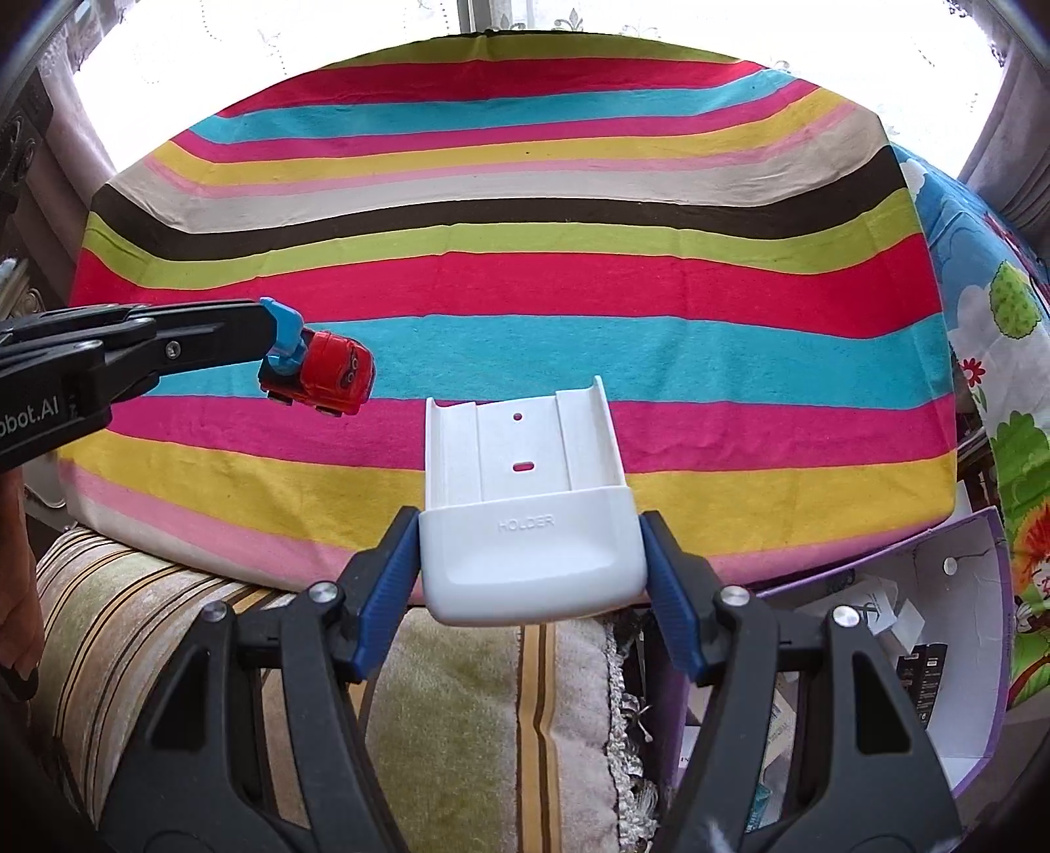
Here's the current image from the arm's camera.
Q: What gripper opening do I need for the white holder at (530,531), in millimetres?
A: 59 millimetres.
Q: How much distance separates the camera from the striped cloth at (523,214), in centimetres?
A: 32.2 centimetres.
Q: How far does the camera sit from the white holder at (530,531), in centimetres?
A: 10.6 centimetres.
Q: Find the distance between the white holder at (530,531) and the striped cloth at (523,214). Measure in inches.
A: 11.6 inches.
